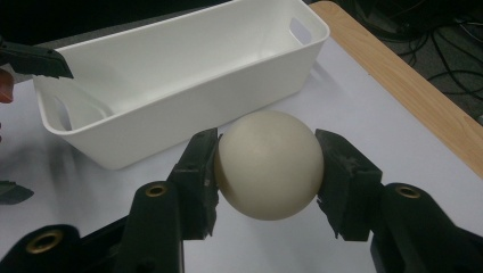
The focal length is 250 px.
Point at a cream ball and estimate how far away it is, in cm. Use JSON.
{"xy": [268, 165], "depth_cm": 8.1}
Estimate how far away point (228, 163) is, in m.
0.09
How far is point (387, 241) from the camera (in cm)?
6.4
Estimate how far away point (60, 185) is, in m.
0.26
